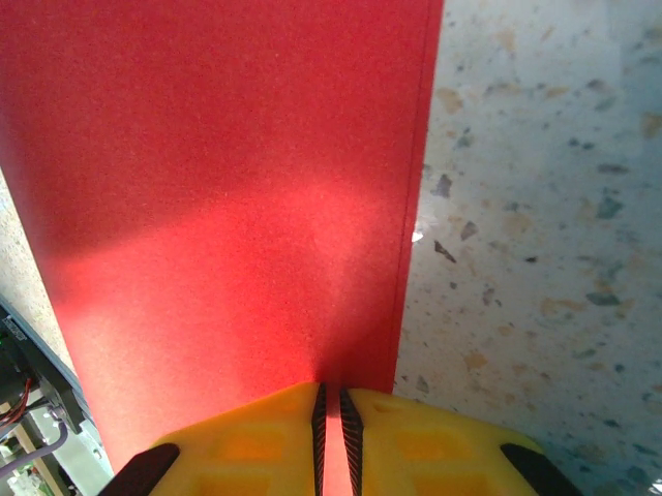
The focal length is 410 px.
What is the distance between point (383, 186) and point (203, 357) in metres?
0.079

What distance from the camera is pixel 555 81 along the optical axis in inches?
1.71

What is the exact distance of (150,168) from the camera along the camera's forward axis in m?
0.091

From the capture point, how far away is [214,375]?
0.114 m

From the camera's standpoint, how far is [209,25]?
0.065 meters

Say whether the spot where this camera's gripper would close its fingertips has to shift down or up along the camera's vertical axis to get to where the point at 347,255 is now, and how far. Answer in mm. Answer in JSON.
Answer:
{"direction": "up", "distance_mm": 34}

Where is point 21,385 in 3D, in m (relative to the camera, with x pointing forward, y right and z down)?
(0.378, -0.293, 0.126)

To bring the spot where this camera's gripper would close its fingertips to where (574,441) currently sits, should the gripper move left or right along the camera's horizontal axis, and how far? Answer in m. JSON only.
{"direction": "right", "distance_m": 0.035}

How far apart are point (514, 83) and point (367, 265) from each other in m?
0.035

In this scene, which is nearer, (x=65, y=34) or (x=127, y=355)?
(x=65, y=34)

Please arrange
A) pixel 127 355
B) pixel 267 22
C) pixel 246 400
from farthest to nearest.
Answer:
pixel 127 355 > pixel 246 400 > pixel 267 22

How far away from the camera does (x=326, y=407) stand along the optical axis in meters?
0.089

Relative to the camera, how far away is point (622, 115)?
0.041 m

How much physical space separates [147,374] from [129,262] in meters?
0.050

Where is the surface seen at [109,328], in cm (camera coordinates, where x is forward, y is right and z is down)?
(14.4, -8.0, 2.7)

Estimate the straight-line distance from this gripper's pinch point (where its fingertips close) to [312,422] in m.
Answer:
0.021

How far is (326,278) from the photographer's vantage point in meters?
0.075

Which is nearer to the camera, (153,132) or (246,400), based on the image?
(153,132)

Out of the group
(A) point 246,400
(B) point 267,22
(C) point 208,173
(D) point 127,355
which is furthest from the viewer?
(D) point 127,355

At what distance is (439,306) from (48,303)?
10.97 inches

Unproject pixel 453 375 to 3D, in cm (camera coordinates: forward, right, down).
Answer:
(7.0, 2.1, 2.1)

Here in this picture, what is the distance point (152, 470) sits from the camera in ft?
0.183

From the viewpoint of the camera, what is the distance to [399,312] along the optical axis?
0.232 ft

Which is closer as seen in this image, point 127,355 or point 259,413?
point 259,413

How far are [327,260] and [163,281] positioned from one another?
5.6cm

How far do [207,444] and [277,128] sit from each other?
52 mm

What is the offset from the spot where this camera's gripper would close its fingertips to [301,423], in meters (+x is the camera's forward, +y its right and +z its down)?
(-0.024, -0.007, -0.005)
